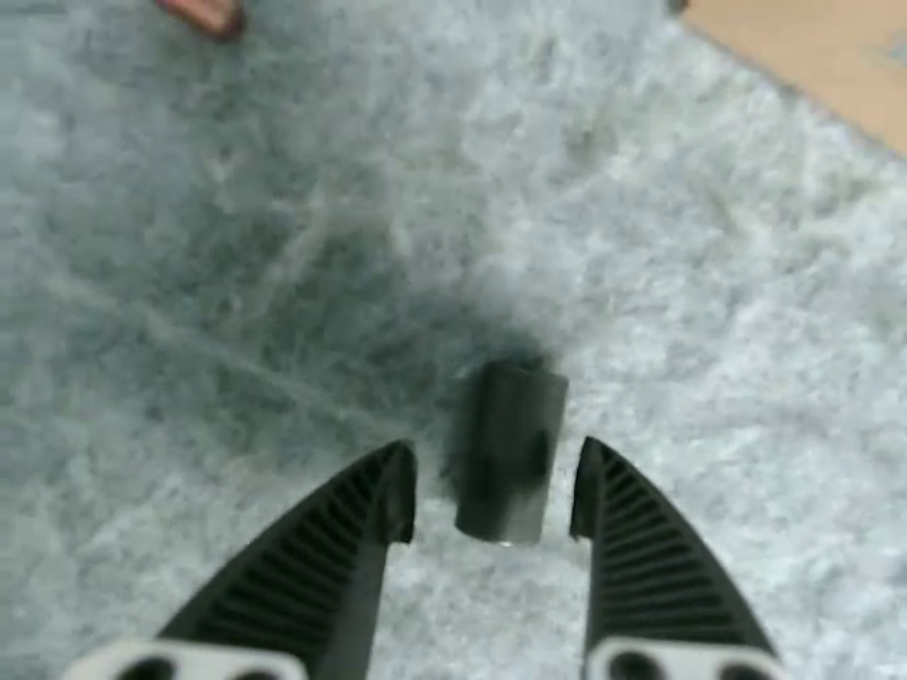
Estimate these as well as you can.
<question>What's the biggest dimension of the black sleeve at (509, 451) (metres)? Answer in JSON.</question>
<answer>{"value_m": 0.03}</answer>
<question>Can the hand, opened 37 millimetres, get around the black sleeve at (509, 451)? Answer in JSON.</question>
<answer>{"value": true}</answer>
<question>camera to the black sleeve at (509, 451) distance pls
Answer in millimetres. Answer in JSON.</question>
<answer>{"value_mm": 123}</answer>
